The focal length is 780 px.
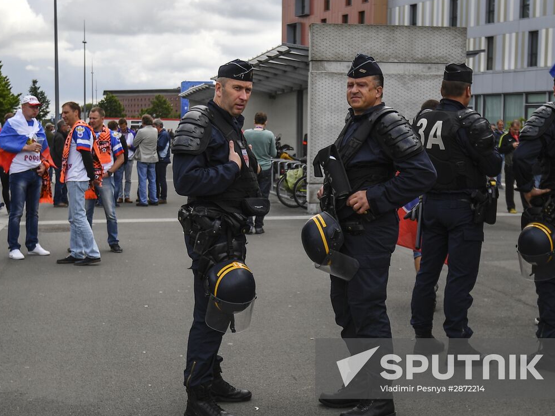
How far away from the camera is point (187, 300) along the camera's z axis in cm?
731

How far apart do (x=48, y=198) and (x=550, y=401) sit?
25.6ft

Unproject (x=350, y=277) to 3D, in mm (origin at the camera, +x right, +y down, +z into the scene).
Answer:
(398, 376, 4258)

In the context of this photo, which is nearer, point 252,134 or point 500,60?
point 252,134

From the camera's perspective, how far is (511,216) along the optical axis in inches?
576

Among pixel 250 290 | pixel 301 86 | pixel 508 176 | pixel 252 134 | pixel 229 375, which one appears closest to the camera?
pixel 250 290

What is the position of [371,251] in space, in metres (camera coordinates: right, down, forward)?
(0.51, 0.24, 4.28)

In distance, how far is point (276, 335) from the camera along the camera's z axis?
6.08m

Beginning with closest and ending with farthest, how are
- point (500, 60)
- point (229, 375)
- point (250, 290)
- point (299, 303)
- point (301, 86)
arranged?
point (250, 290), point (229, 375), point (299, 303), point (301, 86), point (500, 60)

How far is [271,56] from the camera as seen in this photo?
1900cm

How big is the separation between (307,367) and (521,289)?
132 inches

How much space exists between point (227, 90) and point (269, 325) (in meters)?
2.68

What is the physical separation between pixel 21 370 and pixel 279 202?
1243 cm

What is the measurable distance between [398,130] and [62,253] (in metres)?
6.83

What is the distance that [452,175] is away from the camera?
5236 mm

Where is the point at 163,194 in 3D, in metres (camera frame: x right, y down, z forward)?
(-2.54, -0.31, 17.51)

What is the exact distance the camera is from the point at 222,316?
4.11 meters

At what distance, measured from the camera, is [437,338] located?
5.95 metres

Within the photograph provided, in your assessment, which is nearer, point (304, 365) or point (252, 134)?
point (304, 365)

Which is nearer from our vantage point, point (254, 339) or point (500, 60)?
point (254, 339)

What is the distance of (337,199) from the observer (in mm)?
4336

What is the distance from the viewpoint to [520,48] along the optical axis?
1635 inches

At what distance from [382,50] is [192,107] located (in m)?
10.5
